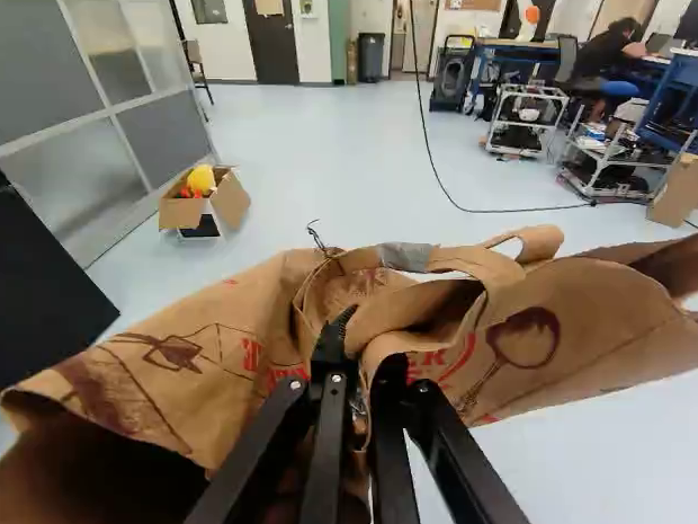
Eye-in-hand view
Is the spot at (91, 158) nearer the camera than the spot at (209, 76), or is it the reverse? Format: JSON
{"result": "spot at (91, 158)"}
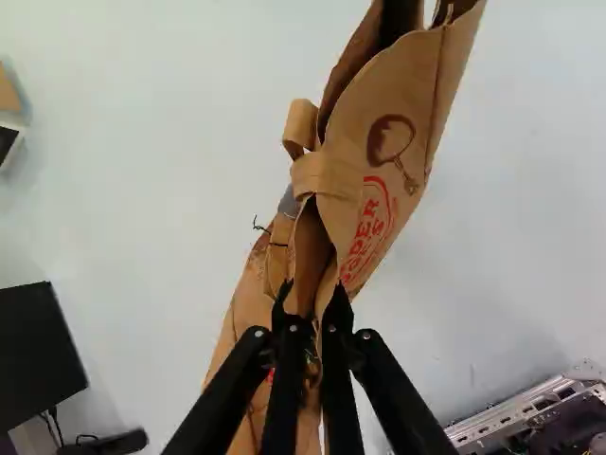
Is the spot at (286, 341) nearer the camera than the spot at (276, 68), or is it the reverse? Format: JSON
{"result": "spot at (286, 341)"}
